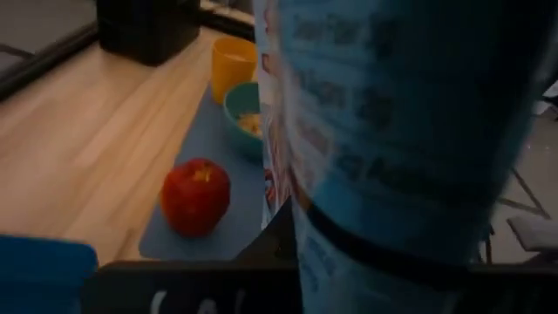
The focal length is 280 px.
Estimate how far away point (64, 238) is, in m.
0.291
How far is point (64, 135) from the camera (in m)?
0.381
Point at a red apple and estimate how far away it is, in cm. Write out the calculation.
Position in the image: (195, 195)
Opposite edges: (171, 227), (217, 165)
Size in pixels = sqrt((217 - 171)^2 + (227 - 165)^2) = 77 px
True size: about 8.3 cm
Distance = focal length * true size / size in pixels = 280 * 8.3 / 77 = 30.2 cm
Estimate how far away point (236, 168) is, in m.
0.425
